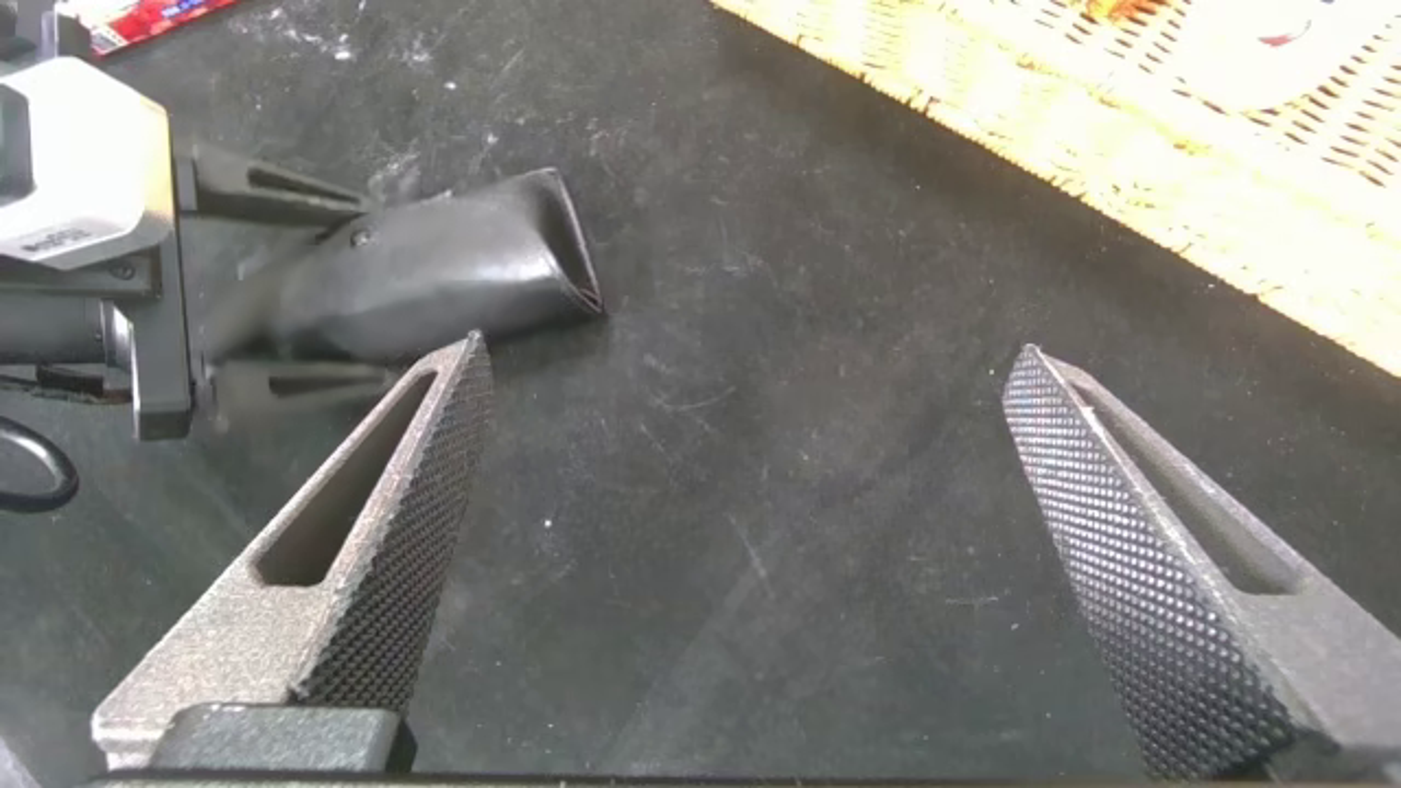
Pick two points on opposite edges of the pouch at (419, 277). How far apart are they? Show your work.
Real size: about 16.0 cm
Edge pixels: (217, 324), (584, 240)
Size in the image = sqrt((584 - 217)^2 + (324 - 240)^2) = 376 px
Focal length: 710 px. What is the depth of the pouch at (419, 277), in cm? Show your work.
Depth = focal length * real size / size in the image = 710 * 16.0 / 376 = 30.2 cm
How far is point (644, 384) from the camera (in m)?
0.292
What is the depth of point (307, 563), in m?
0.091
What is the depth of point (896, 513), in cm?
26.4
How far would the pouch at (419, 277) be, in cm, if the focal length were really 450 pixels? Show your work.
Depth = focal length * real size / size in the image = 450 * 16.0 / 376 = 19.1 cm
